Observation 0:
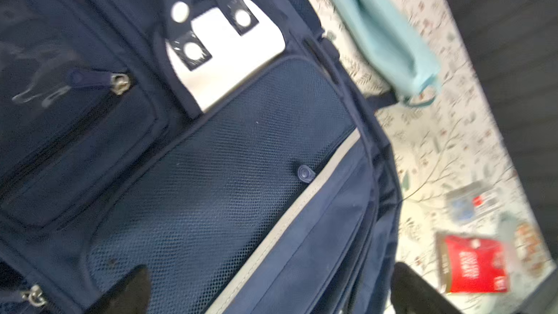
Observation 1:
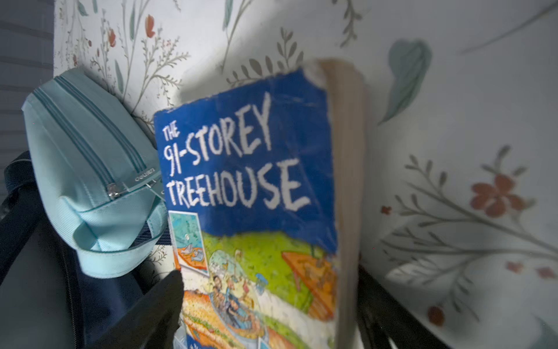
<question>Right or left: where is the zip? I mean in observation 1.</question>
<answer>left</answer>
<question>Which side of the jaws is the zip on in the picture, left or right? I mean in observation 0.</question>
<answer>left</answer>
